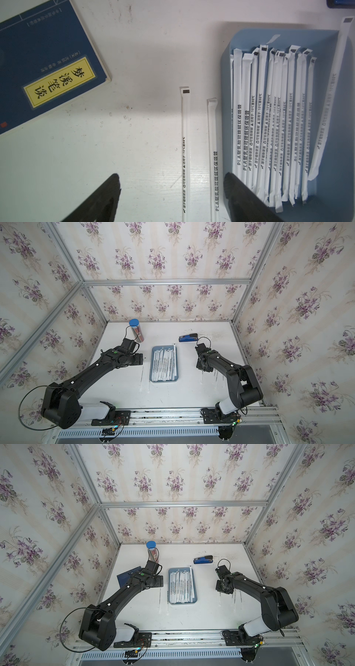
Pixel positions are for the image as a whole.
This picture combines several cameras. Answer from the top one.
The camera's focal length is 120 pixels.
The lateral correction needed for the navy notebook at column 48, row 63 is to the left.
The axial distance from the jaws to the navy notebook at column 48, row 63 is 0.119 m.
